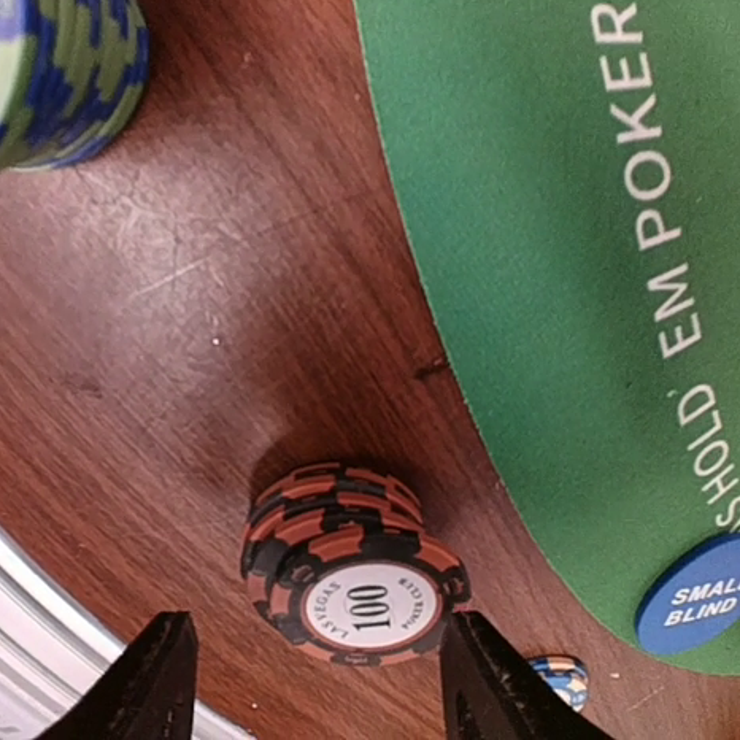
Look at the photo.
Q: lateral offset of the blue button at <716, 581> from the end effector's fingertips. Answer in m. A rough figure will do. 0.12 m right, roughly.
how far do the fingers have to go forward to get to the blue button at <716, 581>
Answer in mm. Something like 17 mm.
